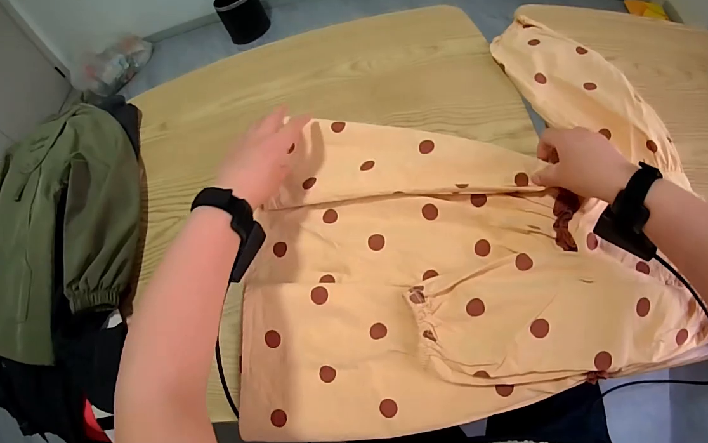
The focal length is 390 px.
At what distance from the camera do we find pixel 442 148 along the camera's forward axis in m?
0.442

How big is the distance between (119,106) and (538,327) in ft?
2.618

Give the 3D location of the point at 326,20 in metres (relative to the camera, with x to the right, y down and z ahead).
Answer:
(-0.170, -1.049, 1.852)

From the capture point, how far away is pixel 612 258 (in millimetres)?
345

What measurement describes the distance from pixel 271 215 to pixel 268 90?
0.725ft

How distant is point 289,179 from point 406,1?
70.16 inches

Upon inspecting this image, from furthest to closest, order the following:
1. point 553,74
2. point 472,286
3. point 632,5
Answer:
point 632,5 > point 553,74 > point 472,286

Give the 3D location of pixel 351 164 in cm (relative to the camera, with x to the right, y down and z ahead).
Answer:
(-0.3, -6.8, 46.3)

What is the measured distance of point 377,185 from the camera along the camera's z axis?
43.8cm

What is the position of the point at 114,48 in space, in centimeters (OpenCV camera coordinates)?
(-137.2, -97.6, 173.2)

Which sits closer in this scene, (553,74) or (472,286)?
(472,286)

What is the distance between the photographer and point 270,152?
40.8 cm

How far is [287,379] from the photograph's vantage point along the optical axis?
0.386 meters

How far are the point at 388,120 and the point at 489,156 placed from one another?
0.141 m

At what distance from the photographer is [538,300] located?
327 millimetres

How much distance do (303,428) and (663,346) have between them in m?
0.379

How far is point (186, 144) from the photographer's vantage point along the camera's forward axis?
578 millimetres

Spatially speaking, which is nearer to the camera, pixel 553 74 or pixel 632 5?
pixel 553 74

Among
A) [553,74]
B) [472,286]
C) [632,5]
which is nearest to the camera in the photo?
[472,286]

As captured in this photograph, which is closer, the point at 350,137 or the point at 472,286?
the point at 472,286

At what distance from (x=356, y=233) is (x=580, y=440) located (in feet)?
1.367

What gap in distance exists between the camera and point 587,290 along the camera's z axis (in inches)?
12.33

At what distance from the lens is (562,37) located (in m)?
0.473
